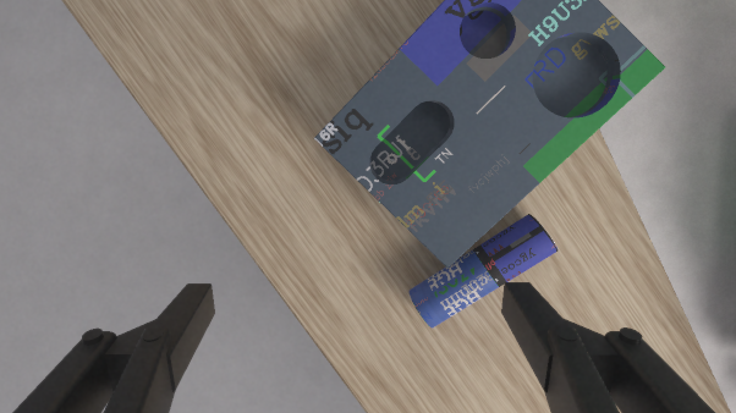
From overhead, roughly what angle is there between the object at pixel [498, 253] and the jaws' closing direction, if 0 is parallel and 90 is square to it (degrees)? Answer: 35
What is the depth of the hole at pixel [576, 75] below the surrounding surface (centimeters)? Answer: 1
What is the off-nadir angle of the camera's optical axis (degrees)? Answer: 12
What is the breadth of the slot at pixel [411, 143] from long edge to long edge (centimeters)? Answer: 2
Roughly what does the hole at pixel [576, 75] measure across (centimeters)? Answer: 4
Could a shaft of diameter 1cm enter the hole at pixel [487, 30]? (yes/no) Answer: Yes
